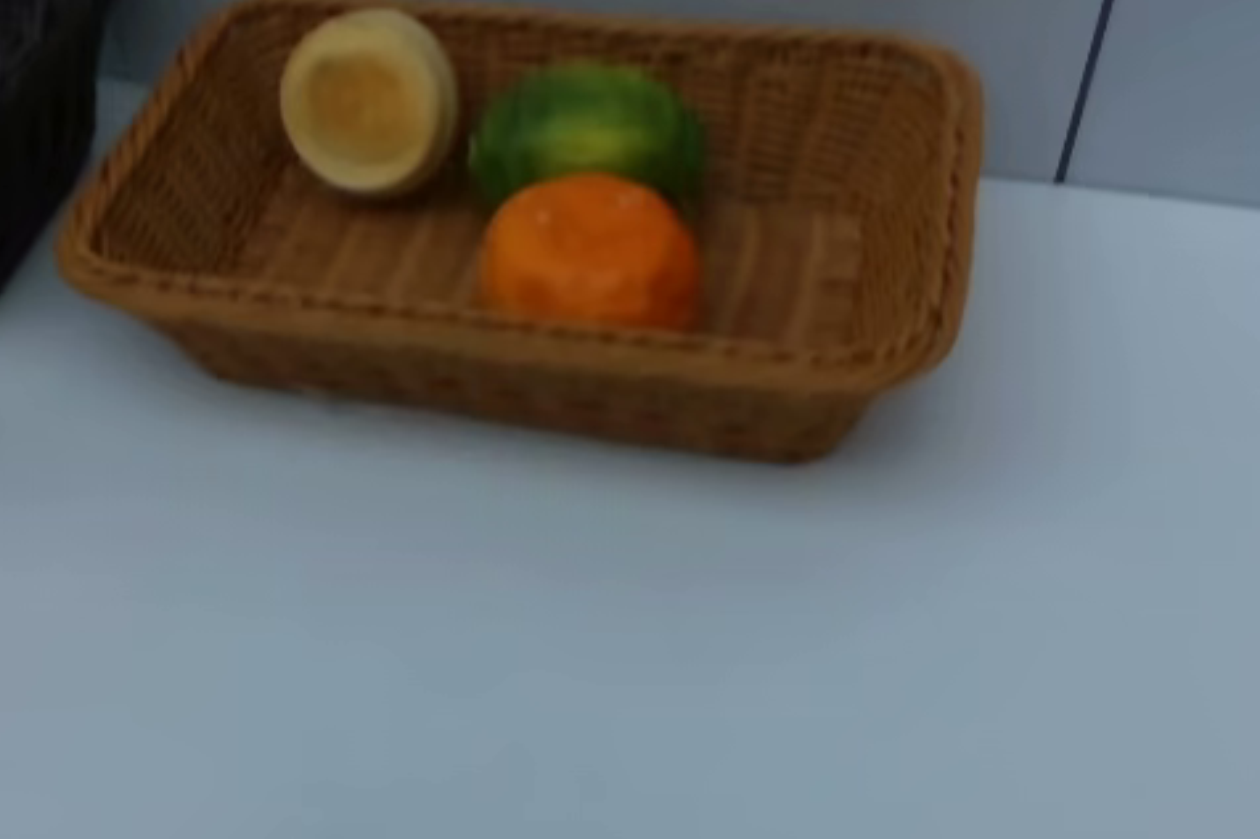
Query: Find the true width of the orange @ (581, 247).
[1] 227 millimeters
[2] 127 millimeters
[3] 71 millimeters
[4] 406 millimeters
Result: [3] 71 millimeters
